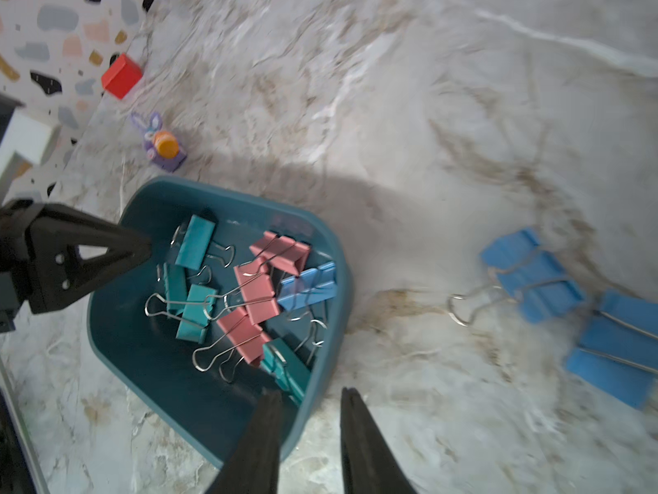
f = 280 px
If you had to point to where the dark teal storage box seen at <161, 376> isn't, would you point left or right of centre?
1) left
2) right
2
In photo terms, if a rope tied to the purple-and-orange toy is pulled rightwards, does the purple-and-orange toy move toward the centre or away from the centre?
1) toward the centre
2) away from the centre
1
Camera's-eye view: which sideways move, right or left, would risk hitting the purple-and-orange toy?
1) right
2) left
2
